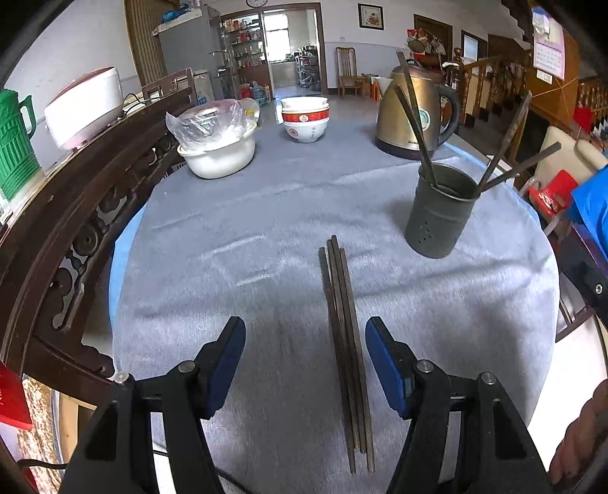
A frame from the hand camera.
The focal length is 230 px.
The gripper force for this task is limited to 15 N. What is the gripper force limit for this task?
The gripper force limit for this task is 15 N.
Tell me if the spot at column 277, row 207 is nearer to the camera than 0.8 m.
yes
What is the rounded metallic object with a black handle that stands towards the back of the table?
It is a kettle.
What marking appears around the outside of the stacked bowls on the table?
A red band
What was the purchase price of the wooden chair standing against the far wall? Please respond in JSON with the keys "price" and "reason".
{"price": null, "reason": "The purchase price cannot be determined from the photo."}
